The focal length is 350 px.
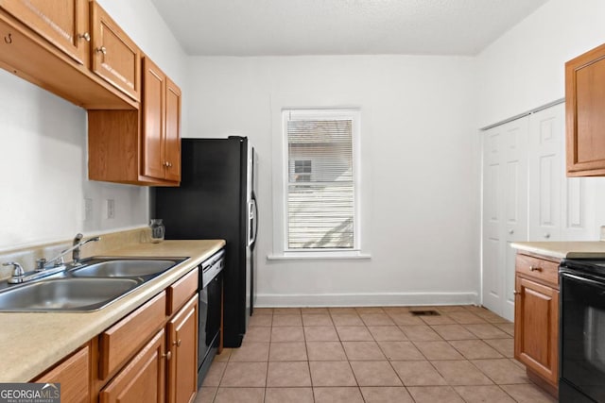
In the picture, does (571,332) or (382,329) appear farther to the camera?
(382,329)

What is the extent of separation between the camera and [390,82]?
4.07 meters

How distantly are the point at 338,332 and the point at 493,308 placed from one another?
180cm

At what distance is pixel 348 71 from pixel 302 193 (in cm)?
150

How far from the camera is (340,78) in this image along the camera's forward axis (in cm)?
404

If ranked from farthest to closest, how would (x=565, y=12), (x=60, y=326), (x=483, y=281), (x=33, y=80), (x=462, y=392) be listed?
(x=483, y=281) > (x=565, y=12) > (x=462, y=392) > (x=33, y=80) > (x=60, y=326)

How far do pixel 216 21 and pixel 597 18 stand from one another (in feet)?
9.89

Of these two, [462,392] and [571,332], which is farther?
[462,392]

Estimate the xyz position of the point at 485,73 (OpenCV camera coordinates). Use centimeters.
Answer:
(202, -142, 391)

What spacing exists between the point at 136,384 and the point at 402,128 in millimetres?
3622

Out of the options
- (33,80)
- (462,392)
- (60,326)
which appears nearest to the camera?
(60,326)

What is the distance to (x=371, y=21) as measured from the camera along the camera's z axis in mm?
3299

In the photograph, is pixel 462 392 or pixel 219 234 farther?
pixel 219 234

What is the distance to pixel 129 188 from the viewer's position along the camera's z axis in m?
2.69

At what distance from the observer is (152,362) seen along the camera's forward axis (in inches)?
55.4

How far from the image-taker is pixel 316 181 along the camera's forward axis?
13.4ft

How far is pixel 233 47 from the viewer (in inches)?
150

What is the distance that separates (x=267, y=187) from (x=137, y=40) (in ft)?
6.25

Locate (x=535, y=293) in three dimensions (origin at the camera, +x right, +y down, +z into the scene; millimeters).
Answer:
(1451, 577, 2205)

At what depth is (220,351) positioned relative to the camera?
2.80m

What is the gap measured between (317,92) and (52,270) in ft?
10.4

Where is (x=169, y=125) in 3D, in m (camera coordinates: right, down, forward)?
(-0.99, -0.57, 2.63)

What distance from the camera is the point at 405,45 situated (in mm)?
3816
